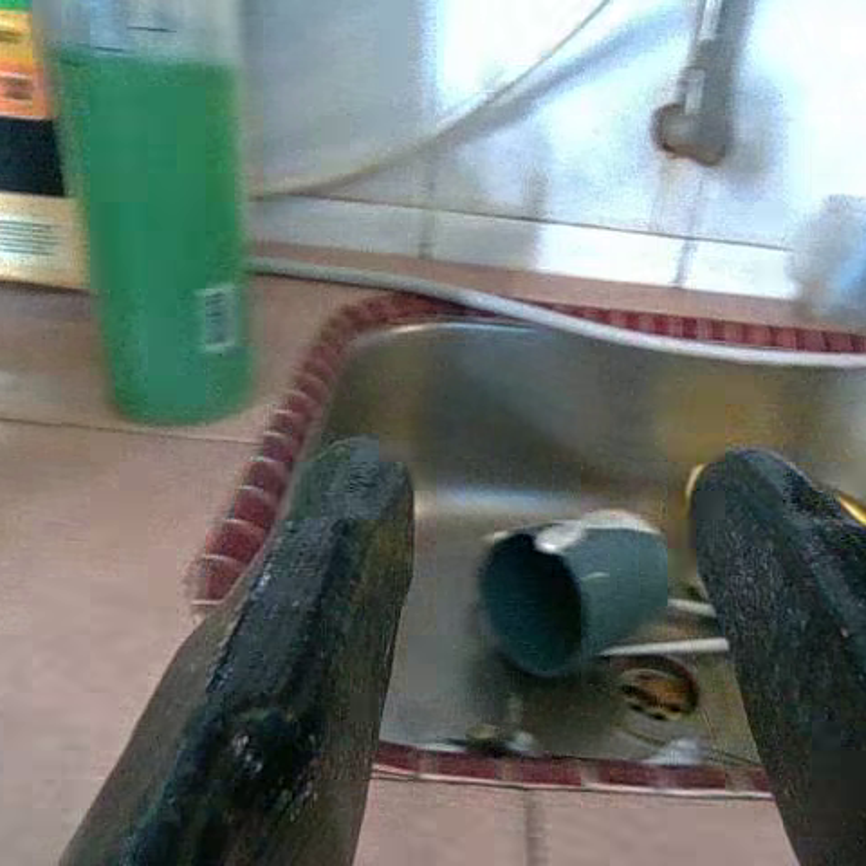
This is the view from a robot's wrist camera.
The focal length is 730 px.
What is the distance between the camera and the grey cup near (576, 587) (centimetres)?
The depth is 39.0 centimetres.
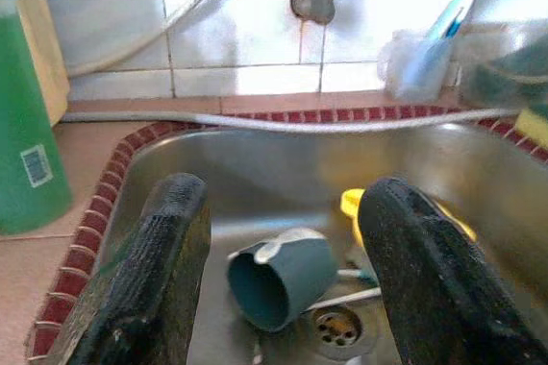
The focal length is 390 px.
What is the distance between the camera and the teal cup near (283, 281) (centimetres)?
The depth is 34.5 centimetres.
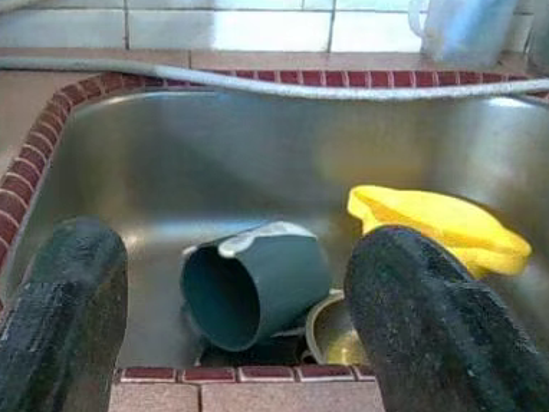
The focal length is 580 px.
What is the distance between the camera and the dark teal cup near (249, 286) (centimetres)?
The depth is 41.8 centimetres.
